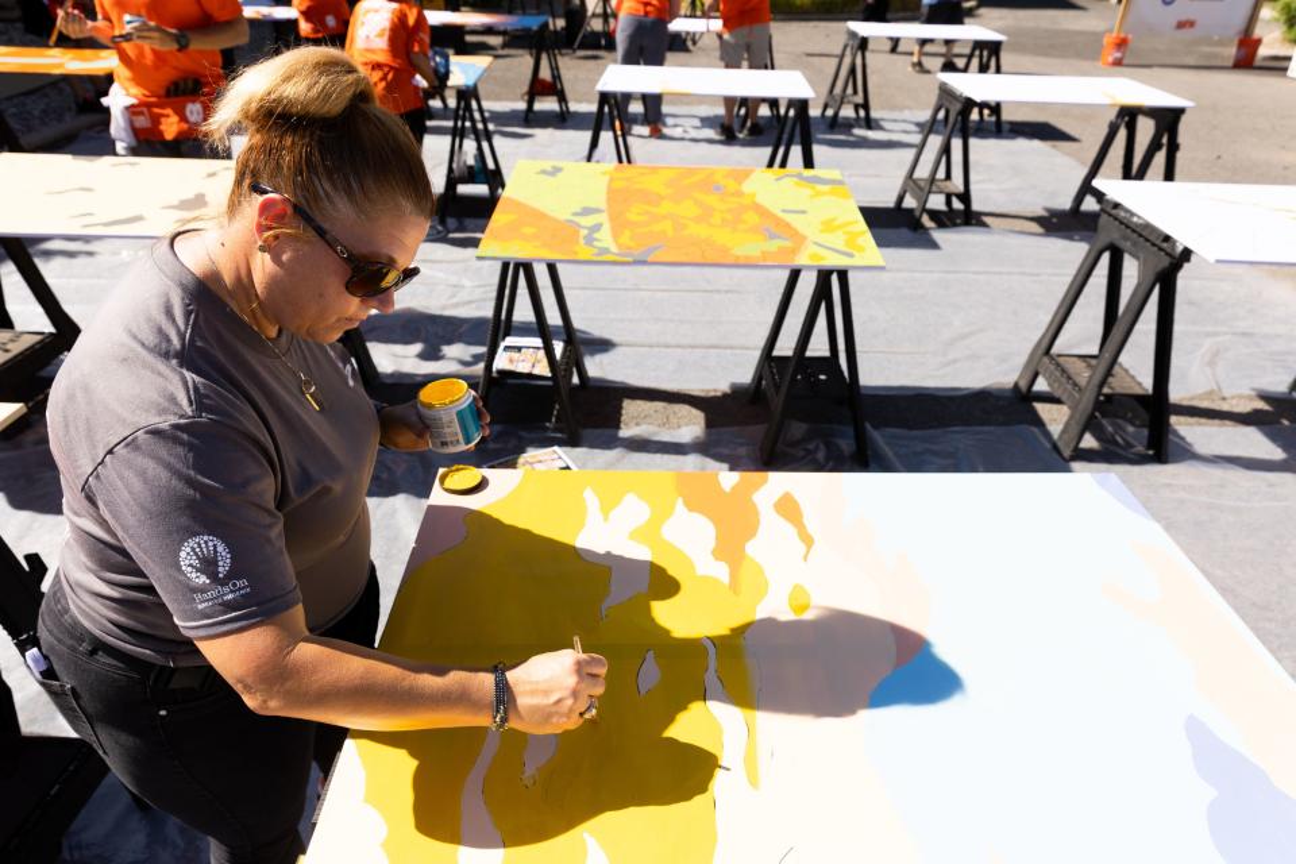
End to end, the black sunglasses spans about 14.3 cm.
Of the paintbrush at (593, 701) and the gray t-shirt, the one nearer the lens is the gray t-shirt.
